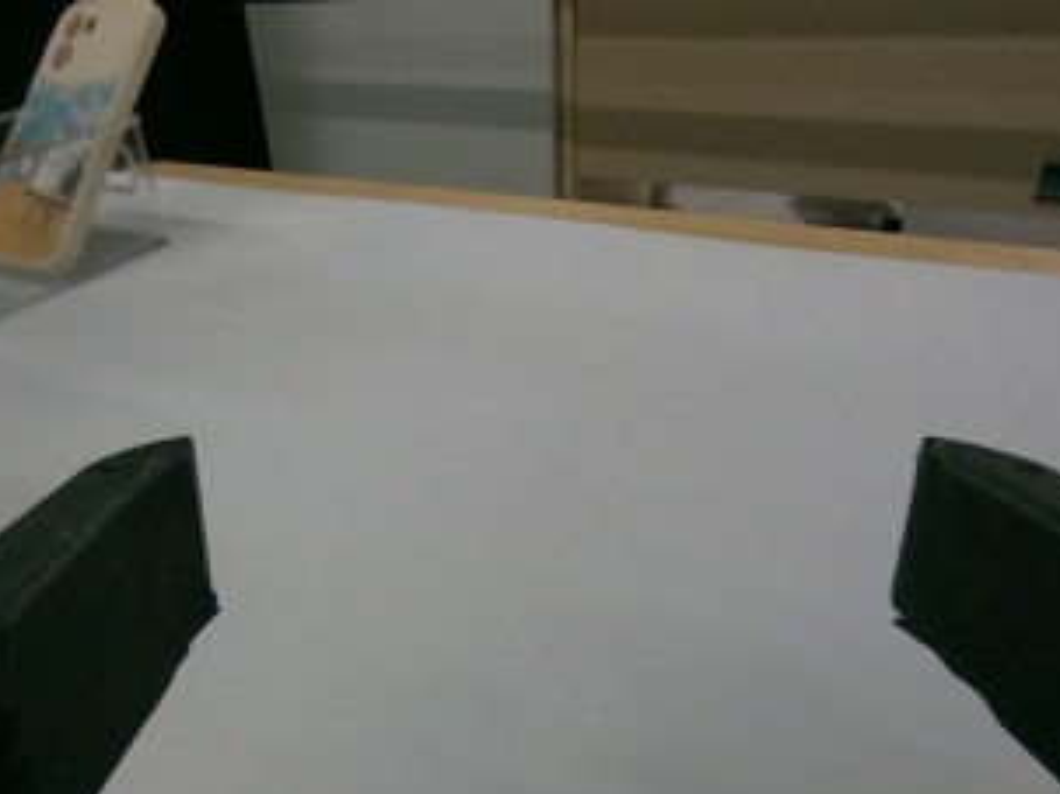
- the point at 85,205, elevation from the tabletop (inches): 1.5
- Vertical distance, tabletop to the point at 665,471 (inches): 0.0
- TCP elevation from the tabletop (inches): 3.5
